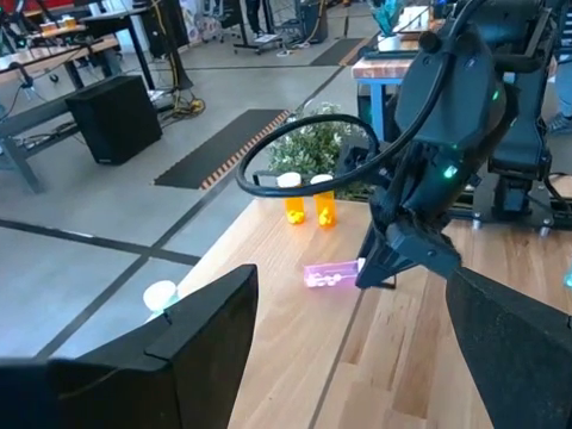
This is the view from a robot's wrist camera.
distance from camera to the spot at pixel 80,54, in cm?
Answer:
Around 314 cm
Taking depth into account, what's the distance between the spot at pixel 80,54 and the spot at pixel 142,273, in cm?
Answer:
Around 204 cm
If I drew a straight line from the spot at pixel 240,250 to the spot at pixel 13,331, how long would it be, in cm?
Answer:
Around 192 cm
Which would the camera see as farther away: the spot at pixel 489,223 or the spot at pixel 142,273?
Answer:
The spot at pixel 142,273
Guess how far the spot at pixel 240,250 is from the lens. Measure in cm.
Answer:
Around 47 cm
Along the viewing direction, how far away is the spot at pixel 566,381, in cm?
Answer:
Around 6 cm
